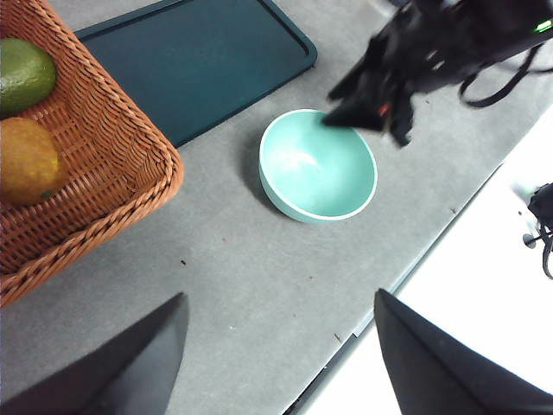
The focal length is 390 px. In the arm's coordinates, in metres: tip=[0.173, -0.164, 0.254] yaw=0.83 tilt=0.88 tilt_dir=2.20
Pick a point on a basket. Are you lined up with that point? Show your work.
Basket: pixel (104, 163)
Going straight down, the gripper lands at: (216, 377)
Gap right in the image: about -0.118 m
Gap up in the image: about 0.175 m
Image right, in the arm's axes = (cos(yaw), sin(yaw)) = (cos(0.83), sin(0.83)) = (0.675, 0.738)
Image up, in the arm's axes = (-sin(yaw), cos(yaw)) = (-0.738, 0.675)
Move = gap right * image right + gap up * image up = -0.118 * (0.675, 0.738) + 0.175 * (-0.738, 0.675) = (-0.209, 0.031) m
Goal = tip + move = (0.173, -0.164) + (-0.209, 0.031) = (-0.036, -0.133) m
Length of the move = sqrt((-0.209)^2 + 0.031^2) = 0.211 m
Lined up (within 0.02 m)? 0.211 >= 0.02, so no
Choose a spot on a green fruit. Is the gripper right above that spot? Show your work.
Green fruit: pixel (23, 73)
Going straight down, the gripper lands at: (216, 377)
Gap right in the image: about -0.181 m
Gap up in the image: about 0.217 m
Image right, in the arm's axes = (cos(yaw), sin(yaw)) = (cos(0.83), sin(0.83)) = (0.675, 0.738)
Image up, in the arm's axes = (-sin(yaw), cos(yaw)) = (-0.738, 0.675)
Move = gap right * image right + gap up * image up = -0.181 * (0.675, 0.738) + 0.217 * (-0.738, 0.675) = (-0.282, 0.013) m
Goal = tip + move = (0.173, -0.164) + (-0.282, 0.013) = (-0.109, -0.151) m
Length of the move = sqrt((-0.282)^2 + 0.013^2) = 0.282 m
Lined up (within 0.02 m)? 0.282 >= 0.02, so no
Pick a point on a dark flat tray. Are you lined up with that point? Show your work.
Dark flat tray: pixel (199, 60)
Going straight down, the gripper lands at: (216, 377)
Gap right in the image: about -0.048 m
Gap up in the image: about 0.326 m
Image right, in the arm's axes = (cos(yaw), sin(yaw)) = (cos(0.83), sin(0.83)) = (0.675, 0.738)
Image up, in the arm's axes = (-sin(yaw), cos(yaw)) = (-0.738, 0.675)
Move = gap right * image right + gap up * image up = -0.048 * (0.675, 0.738) + 0.326 * (-0.738, 0.675) = (-0.273, 0.185) m
Goal = tip + move = (0.173, -0.164) + (-0.273, 0.185) = (-0.100, 0.021) m
Length of the move = sqrt((-0.273)^2 + 0.185^2) = 0.330 m
Lined up (within 0.02 m)? 0.330 >= 0.02, so no
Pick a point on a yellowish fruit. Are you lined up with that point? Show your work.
Yellowish fruit: pixel (25, 160)
Going straight down, the gripper lands at: (216, 377)
Gap right in the image: about -0.159 m
Gap up in the image: about 0.139 m
Image right, in the arm's axes = (cos(yaw), sin(yaw)) = (cos(0.83), sin(0.83)) = (0.675, 0.738)
Image up, in the arm's axes = (-sin(yaw), cos(yaw)) = (-0.738, 0.675)
Move = gap right * image right + gap up * image up = -0.159 * (0.675, 0.738) + 0.139 * (-0.738, 0.675) = (-0.210, -0.024) m
Goal = tip + move = (0.173, -0.164) + (-0.210, -0.024) = (-0.037, -0.188) m
Length of the move = sqrt((-0.210)^2 + (-0.024)^2) = 0.211 m
Lined up (within 0.02 m)? 0.211 >= 0.02, so no
